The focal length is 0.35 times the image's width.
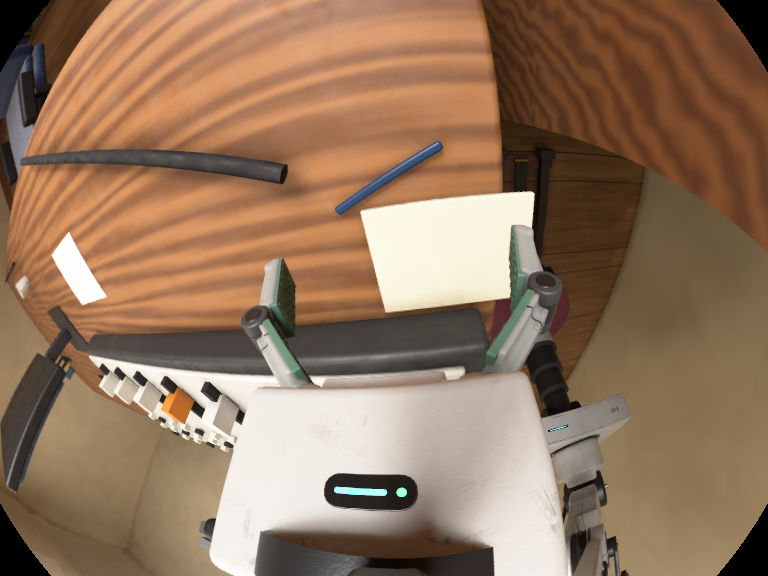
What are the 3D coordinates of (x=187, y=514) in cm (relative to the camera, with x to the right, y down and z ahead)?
(-279.2, 321.8, 201.0)

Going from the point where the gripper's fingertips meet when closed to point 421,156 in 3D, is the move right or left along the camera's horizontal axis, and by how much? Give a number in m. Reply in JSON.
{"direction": "right", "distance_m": 0.034}

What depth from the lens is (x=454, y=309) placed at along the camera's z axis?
41.5 centimetres

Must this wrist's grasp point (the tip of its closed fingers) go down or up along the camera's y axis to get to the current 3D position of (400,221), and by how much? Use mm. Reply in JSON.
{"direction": "up", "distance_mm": 62}

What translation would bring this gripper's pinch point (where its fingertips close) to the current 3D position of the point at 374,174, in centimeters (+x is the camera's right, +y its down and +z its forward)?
(-1.8, -11.2, 13.1)

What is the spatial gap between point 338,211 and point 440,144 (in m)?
0.144

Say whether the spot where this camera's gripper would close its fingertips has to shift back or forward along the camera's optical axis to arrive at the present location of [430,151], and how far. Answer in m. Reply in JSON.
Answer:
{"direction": "forward", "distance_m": 0.103}

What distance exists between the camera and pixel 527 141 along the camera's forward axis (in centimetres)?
84.1

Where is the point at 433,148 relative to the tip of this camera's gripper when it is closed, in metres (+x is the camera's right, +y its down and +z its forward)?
(0.047, -0.132, 0.101)

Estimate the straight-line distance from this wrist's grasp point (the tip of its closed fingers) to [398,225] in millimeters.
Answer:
173

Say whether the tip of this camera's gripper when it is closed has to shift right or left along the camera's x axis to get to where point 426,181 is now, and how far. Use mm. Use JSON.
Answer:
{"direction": "right", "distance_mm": 43}

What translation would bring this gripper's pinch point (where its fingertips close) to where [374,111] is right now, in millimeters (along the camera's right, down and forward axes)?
(-17, -170, 84)

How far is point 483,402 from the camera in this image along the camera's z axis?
0.053 m

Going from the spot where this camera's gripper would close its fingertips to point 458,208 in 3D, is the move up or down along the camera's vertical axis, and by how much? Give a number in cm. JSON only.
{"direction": "up", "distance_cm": 7.6}

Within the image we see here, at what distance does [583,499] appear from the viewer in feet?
1.215

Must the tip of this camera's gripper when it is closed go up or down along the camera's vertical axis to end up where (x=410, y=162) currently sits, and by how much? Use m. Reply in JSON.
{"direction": "up", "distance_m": 0.119}

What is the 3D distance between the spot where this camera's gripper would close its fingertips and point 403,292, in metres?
0.232

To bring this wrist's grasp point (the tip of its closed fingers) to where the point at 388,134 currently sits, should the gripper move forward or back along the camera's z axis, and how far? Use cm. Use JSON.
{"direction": "forward", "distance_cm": 10.0}
